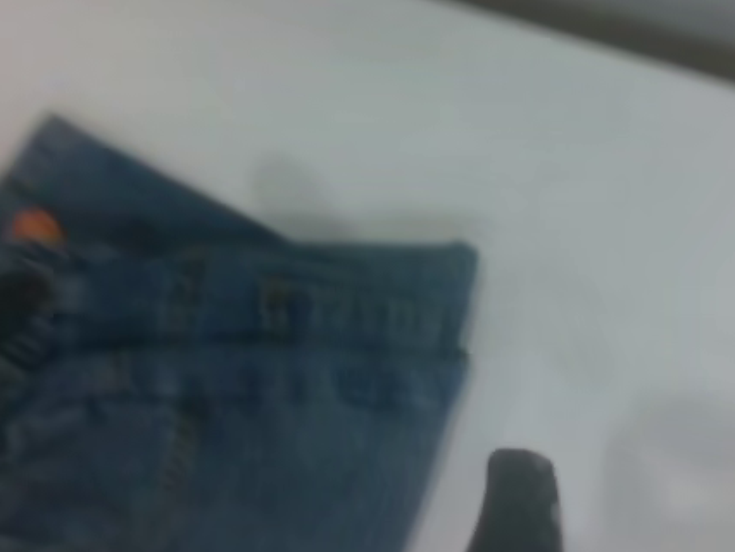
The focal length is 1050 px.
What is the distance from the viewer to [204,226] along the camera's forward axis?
0.52m

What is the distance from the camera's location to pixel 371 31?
1.735 ft

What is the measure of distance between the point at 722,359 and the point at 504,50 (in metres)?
0.18

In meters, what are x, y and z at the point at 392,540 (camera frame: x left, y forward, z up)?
(-0.011, 0.456, -0.114)

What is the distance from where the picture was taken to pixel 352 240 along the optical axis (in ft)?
1.65

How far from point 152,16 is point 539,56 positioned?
202 millimetres

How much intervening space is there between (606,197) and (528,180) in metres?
0.04

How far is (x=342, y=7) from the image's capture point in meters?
0.54

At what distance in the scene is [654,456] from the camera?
18.17 inches

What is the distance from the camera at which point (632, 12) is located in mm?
588

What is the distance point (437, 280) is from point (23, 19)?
0.27 m

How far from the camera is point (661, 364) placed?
1.534ft

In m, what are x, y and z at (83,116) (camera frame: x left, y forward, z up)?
(0.144, 0.546, 0.082)

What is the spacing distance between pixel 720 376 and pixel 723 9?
213 millimetres

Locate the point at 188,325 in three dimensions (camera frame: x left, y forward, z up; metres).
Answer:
(0.082, 0.490, -0.022)

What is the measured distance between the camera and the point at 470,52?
51.7cm

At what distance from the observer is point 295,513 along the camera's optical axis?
464 millimetres

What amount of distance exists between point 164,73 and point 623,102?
232 millimetres
